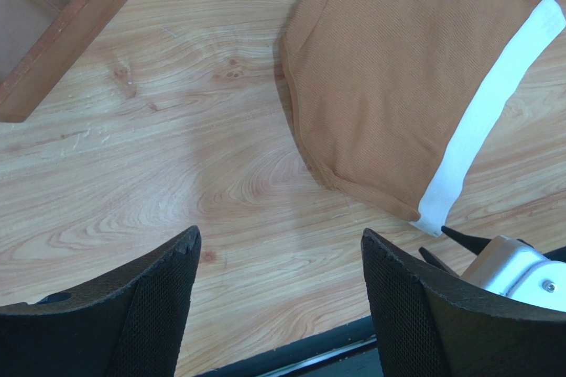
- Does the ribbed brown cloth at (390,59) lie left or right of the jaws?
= right
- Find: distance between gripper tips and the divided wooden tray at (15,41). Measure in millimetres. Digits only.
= 268
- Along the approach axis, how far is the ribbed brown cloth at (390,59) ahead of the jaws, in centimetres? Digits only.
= 22.4
